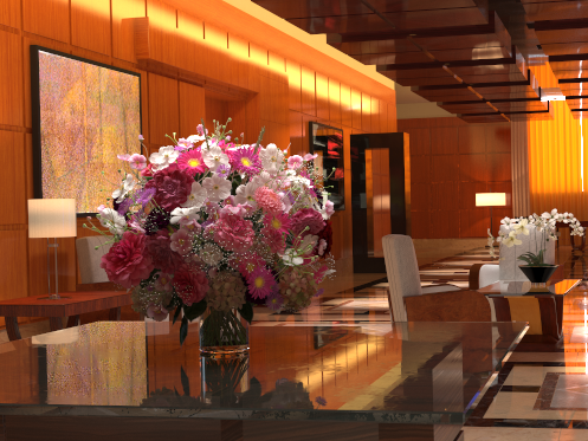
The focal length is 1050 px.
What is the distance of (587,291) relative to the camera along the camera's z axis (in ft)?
44.1

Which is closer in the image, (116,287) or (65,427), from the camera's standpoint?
(65,427)

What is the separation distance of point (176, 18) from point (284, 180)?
9.31 m

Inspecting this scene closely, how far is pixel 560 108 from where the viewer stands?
2877 centimetres

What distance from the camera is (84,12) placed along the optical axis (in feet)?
32.4

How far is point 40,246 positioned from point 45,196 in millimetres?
422

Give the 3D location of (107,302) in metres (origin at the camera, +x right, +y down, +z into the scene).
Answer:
(-1.37, 0.60, 7.88)

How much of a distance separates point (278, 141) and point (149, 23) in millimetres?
4279

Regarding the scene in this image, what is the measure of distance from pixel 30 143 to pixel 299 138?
25.6 ft

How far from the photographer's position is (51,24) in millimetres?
9310

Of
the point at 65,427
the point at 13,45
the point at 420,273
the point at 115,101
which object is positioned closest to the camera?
the point at 65,427

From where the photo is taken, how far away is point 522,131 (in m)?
29.0

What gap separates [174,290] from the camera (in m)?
2.83

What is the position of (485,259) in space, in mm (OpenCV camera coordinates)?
(4134, 843, 22372)

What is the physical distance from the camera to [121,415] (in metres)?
2.20

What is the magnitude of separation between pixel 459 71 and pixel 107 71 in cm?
765

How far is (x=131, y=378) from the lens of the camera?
256 centimetres

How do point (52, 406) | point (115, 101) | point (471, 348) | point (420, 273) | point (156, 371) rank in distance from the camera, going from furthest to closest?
point (420, 273) > point (115, 101) > point (471, 348) > point (156, 371) > point (52, 406)

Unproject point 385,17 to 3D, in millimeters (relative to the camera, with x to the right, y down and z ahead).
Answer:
(1031, -2300, 11796)

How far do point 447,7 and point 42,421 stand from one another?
9.38 metres

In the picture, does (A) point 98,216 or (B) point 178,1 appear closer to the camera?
(A) point 98,216

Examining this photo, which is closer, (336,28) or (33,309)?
(33,309)

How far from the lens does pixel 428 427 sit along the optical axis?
2.56 metres
